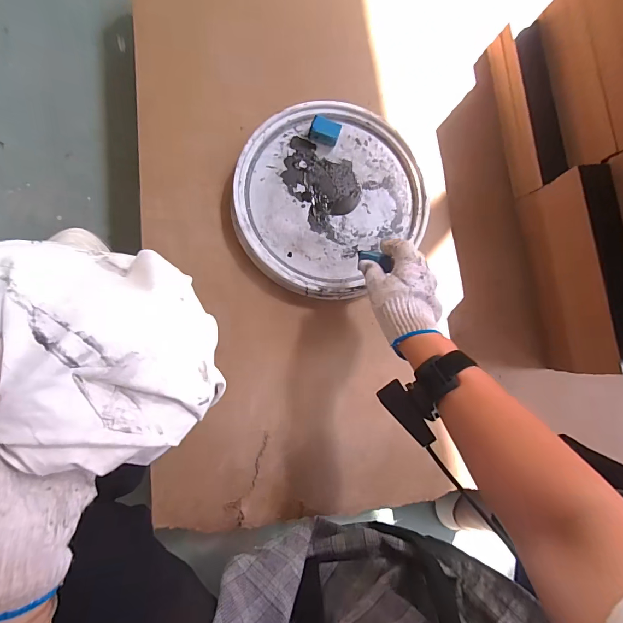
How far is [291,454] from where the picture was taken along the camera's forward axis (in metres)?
0.529

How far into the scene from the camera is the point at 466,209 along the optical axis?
0.604m

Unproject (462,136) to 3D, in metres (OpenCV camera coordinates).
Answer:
(0.257, -0.299, 0.630)

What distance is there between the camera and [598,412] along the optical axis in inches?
25.76

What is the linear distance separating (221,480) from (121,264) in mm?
359

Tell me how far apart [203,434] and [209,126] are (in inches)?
17.93

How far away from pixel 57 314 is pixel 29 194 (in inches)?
24.96

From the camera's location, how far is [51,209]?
65.5 centimetres

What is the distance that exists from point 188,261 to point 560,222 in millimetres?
548

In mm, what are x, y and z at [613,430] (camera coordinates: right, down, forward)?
(512, 201, 643)

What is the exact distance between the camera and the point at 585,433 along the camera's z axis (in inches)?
25.74

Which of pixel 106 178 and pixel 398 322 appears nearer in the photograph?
pixel 398 322

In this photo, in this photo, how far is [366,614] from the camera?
0.360 meters

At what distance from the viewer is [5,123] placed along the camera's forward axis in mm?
661

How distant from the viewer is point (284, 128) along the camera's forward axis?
1.833 ft

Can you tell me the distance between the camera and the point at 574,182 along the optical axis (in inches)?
20.48

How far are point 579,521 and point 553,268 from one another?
16.78 inches

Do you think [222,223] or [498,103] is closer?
[222,223]

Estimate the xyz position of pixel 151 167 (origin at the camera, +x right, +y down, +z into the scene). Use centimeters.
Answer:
(-23.7, -21.4, 53.5)

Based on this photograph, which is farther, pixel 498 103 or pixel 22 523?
pixel 498 103

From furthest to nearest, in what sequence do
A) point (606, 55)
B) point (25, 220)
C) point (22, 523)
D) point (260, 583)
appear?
point (25, 220)
point (606, 55)
point (260, 583)
point (22, 523)

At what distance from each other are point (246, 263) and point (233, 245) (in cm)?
3.4

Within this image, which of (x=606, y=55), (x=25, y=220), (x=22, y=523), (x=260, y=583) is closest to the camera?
(x=22, y=523)
